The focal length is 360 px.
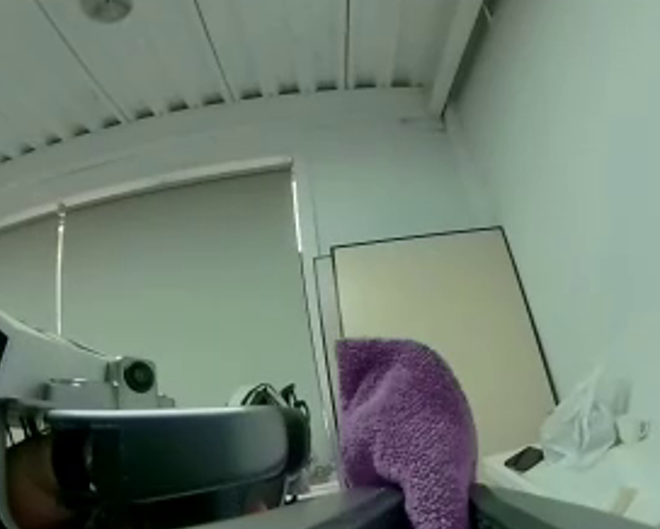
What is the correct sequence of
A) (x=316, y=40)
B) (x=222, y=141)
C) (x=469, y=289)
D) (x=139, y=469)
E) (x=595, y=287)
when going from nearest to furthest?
(x=139, y=469) → (x=595, y=287) → (x=469, y=289) → (x=316, y=40) → (x=222, y=141)

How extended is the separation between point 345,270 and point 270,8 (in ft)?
4.810

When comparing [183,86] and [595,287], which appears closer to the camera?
[595,287]

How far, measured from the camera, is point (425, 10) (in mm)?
1883

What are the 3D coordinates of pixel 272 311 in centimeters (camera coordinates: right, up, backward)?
(-35.1, -28.3, -229.8)

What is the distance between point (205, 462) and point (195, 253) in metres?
2.513

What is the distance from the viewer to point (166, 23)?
1879 millimetres

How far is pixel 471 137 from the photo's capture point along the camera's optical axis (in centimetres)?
214.2

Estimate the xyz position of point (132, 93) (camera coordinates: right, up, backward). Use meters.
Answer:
(-1.318, 1.095, -2.328)

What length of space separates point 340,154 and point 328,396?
1512 millimetres

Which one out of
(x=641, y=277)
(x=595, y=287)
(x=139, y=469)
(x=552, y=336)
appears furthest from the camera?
(x=552, y=336)

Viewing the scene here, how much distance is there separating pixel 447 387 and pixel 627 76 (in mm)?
1310

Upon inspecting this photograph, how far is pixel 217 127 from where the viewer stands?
8.294 feet

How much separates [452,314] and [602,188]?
901mm

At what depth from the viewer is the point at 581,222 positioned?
3.845 ft

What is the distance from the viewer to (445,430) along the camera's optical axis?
9.5cm

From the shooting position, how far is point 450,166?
231.3 cm

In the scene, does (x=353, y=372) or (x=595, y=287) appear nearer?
(x=353, y=372)

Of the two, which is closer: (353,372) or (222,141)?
(353,372)

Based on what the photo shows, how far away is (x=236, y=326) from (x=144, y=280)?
73.1cm

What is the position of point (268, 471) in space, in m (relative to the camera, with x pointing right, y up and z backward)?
(-0.025, -0.070, -0.119)

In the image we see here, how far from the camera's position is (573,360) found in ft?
4.141

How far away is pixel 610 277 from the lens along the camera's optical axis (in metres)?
1.025
